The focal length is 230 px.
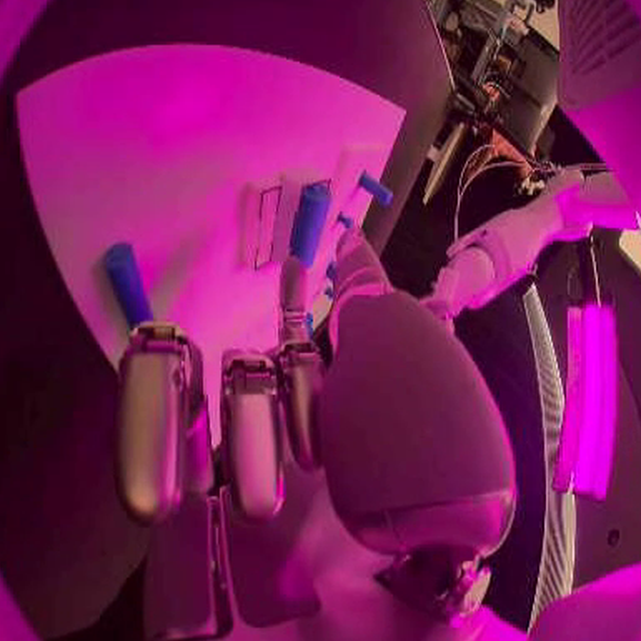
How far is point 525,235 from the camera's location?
0.300 metres

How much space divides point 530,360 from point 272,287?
2517 mm

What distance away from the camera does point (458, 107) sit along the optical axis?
18.14 inches

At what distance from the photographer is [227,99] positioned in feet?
0.279

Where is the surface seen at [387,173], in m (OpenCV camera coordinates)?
(0.114, -0.205, 0.348)

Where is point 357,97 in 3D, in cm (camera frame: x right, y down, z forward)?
(3.0, -16.0, 16.1)

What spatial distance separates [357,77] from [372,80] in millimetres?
30

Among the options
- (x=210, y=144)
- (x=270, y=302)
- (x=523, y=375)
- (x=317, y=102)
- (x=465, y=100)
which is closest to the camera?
(x=210, y=144)

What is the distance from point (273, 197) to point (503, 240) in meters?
0.395

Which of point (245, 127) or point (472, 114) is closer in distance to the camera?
point (245, 127)

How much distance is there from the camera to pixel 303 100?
12.3cm

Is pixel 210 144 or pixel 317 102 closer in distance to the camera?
pixel 210 144

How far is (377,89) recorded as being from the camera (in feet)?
0.571

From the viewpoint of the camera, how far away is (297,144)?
0.469 feet

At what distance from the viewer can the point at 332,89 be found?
0.438 ft

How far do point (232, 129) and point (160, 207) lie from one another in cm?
4.9

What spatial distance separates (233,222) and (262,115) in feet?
0.187

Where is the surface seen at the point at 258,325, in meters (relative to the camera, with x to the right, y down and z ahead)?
(-0.069, 0.004, 0.244)

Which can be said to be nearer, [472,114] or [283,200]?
[283,200]

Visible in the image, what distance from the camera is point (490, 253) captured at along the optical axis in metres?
0.311

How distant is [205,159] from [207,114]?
19 millimetres

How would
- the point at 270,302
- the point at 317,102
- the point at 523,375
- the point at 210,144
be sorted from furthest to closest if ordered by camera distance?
the point at 523,375
the point at 270,302
the point at 317,102
the point at 210,144

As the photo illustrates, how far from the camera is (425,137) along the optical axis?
0.437 meters
